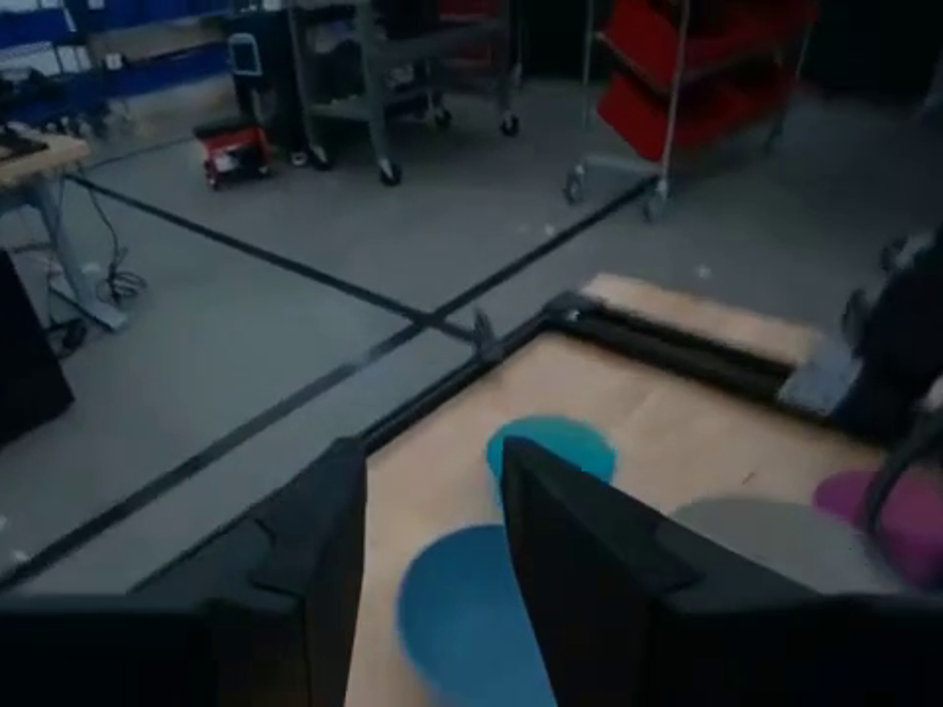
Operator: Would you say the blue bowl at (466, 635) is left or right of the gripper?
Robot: right
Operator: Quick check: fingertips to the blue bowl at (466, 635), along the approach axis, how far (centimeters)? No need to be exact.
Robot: 27
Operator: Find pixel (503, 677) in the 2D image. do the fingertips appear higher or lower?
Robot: higher
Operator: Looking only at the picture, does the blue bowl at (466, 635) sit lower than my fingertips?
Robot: yes
